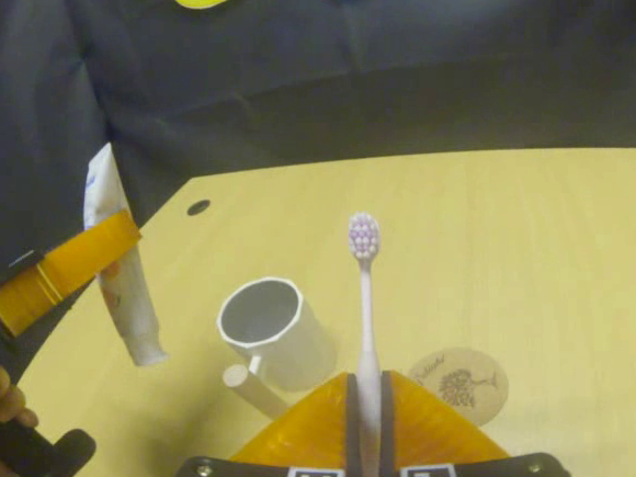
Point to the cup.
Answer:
(273, 337)

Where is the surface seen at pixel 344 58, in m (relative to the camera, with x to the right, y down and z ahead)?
(0.037, -0.358, 0.545)

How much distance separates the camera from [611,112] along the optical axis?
15.11 inches

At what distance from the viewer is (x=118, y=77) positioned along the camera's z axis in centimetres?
72.9

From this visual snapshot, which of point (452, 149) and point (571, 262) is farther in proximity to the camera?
point (452, 149)

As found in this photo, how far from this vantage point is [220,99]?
2.270 feet

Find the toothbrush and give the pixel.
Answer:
(365,306)

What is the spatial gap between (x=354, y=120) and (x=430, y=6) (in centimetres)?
28.2

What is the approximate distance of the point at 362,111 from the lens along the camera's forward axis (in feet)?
1.993

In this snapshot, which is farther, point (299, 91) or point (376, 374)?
point (299, 91)

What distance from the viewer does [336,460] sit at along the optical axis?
0.269 ft

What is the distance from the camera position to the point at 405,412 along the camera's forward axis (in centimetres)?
10.7

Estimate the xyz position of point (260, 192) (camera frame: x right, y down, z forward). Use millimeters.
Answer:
(-116, -103, 692)

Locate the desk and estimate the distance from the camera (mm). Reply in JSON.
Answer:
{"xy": [598, 319], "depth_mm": 252}

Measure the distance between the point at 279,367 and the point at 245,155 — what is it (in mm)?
632

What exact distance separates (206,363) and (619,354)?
1.398ft

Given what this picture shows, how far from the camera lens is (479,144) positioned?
1.823 ft

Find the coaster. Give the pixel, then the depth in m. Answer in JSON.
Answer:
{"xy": [463, 382], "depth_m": 0.259}

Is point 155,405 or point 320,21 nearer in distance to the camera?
point 155,405

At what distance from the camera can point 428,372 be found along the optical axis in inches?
10.96

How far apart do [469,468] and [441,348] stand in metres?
0.253
